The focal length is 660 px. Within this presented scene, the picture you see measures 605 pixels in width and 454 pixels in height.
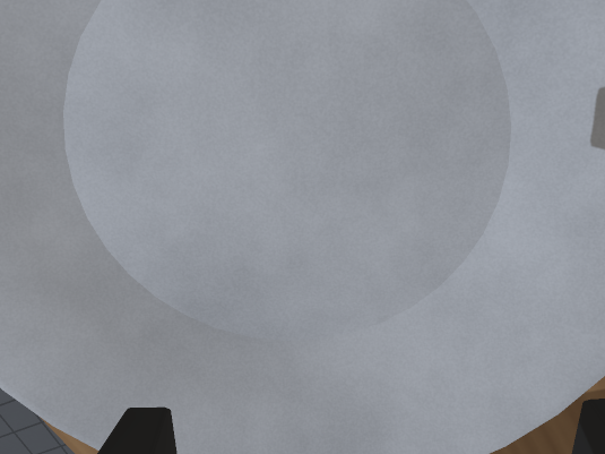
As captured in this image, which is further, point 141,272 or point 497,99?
point 141,272

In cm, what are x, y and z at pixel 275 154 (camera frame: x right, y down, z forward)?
(-0.7, -2.0, 18.4)

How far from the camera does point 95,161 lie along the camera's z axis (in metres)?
0.186

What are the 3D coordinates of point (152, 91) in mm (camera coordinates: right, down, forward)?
(-40, -36, 177)

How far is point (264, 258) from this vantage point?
19.8 cm

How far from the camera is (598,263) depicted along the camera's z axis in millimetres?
181

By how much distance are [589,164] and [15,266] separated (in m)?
0.161

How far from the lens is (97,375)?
204mm

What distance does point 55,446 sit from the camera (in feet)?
0.792

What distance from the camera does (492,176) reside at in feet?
0.605

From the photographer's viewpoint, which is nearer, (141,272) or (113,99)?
(113,99)

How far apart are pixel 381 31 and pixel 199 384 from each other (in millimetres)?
120

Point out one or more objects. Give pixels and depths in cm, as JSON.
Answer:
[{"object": "plate", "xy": [301, 206], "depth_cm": 19.0}]

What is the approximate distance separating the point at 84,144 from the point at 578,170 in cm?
13.4

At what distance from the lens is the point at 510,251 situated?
0.625 ft

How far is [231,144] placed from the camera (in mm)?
183

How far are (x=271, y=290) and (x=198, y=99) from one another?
2.42 inches
